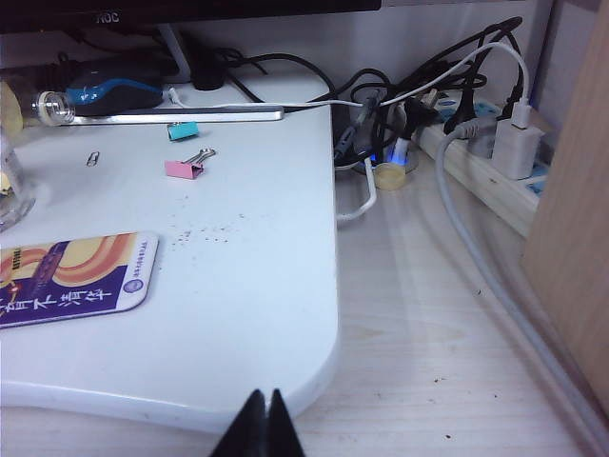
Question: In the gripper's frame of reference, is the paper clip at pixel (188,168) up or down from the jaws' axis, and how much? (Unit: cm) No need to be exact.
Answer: 6 cm down

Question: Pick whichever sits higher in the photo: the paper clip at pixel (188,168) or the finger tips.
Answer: the paper clip at pixel (188,168)

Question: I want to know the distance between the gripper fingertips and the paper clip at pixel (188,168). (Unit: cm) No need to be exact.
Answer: approximately 28 cm

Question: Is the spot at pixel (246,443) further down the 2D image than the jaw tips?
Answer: yes

